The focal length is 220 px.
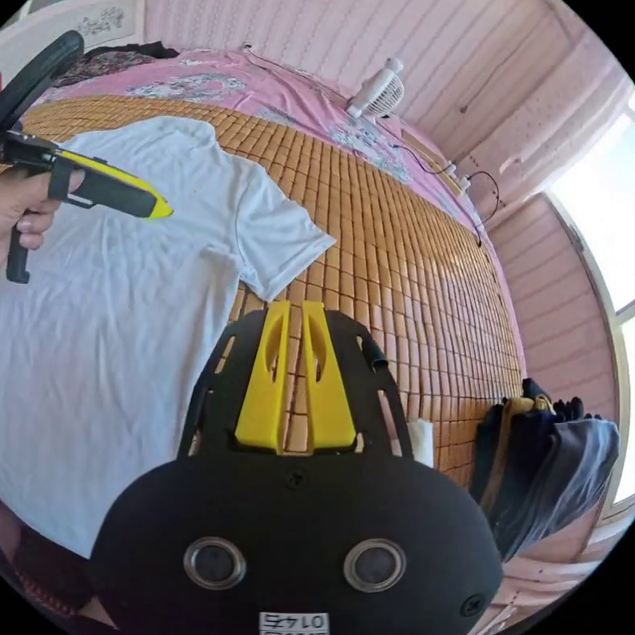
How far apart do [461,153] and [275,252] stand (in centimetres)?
189.1

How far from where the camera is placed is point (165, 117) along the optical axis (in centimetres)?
25.2

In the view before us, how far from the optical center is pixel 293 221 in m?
0.296

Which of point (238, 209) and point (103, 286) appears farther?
point (238, 209)

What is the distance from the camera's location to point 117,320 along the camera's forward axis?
16.4cm

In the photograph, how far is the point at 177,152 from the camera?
0.841ft

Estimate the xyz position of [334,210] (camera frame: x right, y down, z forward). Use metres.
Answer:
(0.032, -0.179, 0.353)

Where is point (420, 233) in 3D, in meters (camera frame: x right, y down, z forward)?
(0.235, -0.182, 0.456)

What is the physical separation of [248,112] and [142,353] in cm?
57.6

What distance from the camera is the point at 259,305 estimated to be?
0.239 m

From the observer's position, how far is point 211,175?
26.8 cm

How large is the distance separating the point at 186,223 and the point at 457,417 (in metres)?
0.491

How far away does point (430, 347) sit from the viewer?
335 mm

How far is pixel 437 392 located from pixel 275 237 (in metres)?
0.327

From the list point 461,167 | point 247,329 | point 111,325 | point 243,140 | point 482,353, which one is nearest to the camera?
point 247,329

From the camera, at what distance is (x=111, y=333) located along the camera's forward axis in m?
0.158

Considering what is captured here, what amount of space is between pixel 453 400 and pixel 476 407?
84mm

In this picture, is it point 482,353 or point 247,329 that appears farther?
point 482,353

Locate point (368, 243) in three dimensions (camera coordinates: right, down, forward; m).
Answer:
(0.087, -0.122, 0.359)

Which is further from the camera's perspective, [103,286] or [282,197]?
[282,197]

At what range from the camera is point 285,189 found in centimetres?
32.3

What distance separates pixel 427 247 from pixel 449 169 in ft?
1.912

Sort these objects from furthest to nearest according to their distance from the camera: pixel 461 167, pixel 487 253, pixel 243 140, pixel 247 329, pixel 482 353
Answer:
pixel 461 167 > pixel 487 253 > pixel 482 353 > pixel 243 140 > pixel 247 329
